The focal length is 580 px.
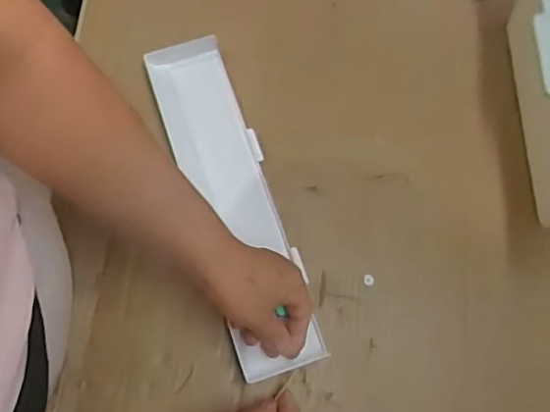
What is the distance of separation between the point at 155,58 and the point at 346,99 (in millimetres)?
195

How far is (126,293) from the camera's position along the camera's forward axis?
20.11 inches

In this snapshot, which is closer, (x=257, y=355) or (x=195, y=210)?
(x=195, y=210)

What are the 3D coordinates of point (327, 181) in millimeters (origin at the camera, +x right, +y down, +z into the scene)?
(51, -23, 560)

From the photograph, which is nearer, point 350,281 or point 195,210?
point 195,210

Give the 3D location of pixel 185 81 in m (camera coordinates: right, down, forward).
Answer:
(-0.089, -0.123, 0.571)

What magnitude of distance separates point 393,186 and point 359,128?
0.069 meters

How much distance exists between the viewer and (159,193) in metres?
0.377

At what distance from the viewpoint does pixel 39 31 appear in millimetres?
304

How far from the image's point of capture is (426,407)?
0.490 metres

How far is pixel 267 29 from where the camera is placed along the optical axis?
614mm

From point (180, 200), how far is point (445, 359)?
10.88 inches

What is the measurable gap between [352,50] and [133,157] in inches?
12.75

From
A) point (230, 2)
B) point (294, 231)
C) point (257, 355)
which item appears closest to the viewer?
point (257, 355)

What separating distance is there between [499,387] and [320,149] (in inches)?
10.57

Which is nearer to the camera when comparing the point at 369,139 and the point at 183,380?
the point at 183,380

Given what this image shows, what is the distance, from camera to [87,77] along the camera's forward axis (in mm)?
330

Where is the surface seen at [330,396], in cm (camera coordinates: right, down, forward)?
(4.8, 16.5, 50.0)

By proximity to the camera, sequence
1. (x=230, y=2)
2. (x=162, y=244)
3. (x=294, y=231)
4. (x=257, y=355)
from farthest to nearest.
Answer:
1. (x=230, y=2)
2. (x=294, y=231)
3. (x=257, y=355)
4. (x=162, y=244)

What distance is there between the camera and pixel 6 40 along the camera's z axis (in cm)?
29.1

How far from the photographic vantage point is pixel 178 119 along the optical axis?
22.33 inches

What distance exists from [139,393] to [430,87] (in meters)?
0.404

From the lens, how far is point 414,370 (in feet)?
1.642
